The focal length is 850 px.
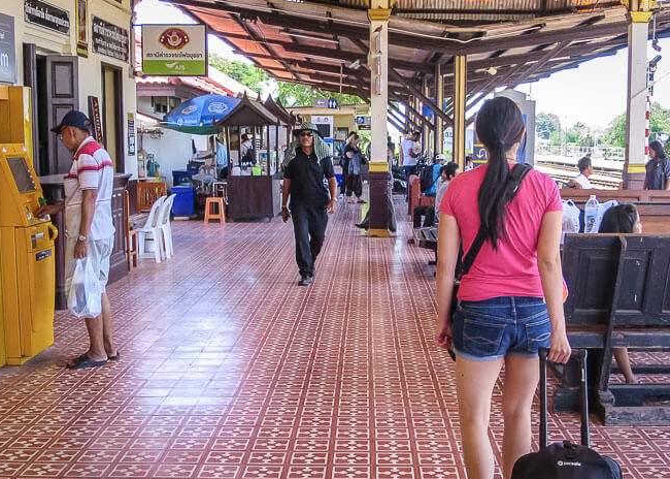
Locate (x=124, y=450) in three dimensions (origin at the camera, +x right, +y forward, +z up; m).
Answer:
(-1.06, 4.28, -1.06)

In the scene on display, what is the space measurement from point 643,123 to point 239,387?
968 centimetres

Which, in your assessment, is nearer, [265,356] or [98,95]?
[265,356]

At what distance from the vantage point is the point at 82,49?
1011 centimetres

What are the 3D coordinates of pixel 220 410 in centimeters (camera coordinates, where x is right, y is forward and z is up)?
(-67, 494, -99)

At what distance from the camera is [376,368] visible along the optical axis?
19.3 feet

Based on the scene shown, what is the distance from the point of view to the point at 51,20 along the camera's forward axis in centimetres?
914

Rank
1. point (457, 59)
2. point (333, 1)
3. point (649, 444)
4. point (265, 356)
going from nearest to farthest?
point (649, 444), point (265, 356), point (333, 1), point (457, 59)

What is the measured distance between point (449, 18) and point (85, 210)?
12242mm

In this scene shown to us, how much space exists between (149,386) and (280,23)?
12.7 m

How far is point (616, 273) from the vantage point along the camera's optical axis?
4563mm

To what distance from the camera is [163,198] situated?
1115cm

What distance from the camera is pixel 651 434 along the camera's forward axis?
4.46m

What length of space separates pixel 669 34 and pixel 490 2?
5.83 meters

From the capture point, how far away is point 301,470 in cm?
401

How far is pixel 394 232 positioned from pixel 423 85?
12948mm

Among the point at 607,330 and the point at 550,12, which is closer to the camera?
the point at 607,330

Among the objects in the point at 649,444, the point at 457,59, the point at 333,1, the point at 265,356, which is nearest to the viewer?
the point at 649,444

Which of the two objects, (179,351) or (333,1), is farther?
(333,1)

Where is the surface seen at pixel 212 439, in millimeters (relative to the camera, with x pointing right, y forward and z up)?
(-639, 4450, -1044)

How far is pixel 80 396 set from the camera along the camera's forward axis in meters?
5.21

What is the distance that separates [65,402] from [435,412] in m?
2.20

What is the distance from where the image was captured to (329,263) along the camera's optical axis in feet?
35.7
